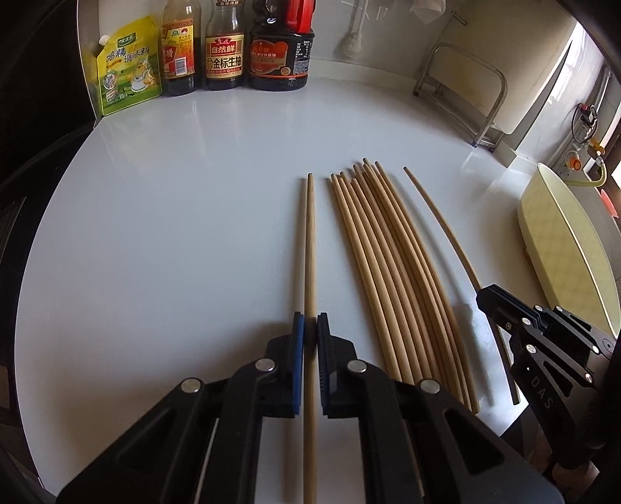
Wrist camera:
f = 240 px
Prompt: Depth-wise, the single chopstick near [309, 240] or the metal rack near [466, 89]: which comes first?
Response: single chopstick

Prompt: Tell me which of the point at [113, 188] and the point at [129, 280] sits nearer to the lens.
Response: point at [129, 280]

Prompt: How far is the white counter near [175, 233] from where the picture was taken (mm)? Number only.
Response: 152

